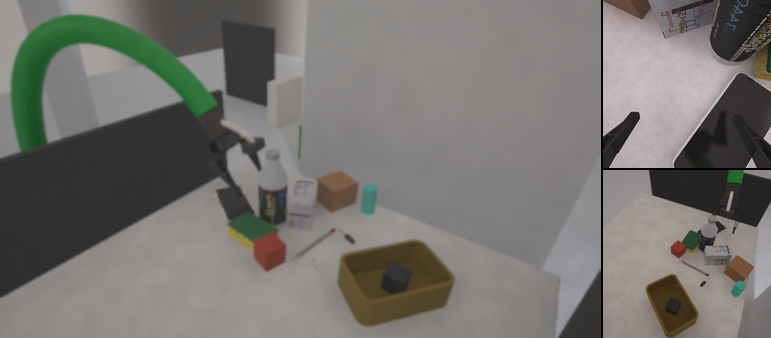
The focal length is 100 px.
<question>Do you think pixel 733,90 or pixel 751,44 is closer to the camera? Answer in a sentence.</question>
<answer>Comparing pixel 733,90 with pixel 751,44, the nearer to the camera is pixel 751,44.</answer>
<question>So how far away from us is the phone at 720,129 in this picture, in cm? Answer in a sentence.</question>
<answer>The depth of the phone at 720,129 is 12.3 centimeters.</answer>
<question>how far between the phone at 720,129 and pixel 733,90
Measure in cm. Answer in a sentence.</question>
<answer>The phone at 720,129 and pixel 733,90 sit about 5.1 centimeters from each other.</answer>
<question>Find the distance between pixel 712,137 and the camera. Measure in cm. Answer in a sentence.</question>
<answer>Relative to the camera, pixel 712,137 sits at a depth of 12.2 centimeters.</answer>
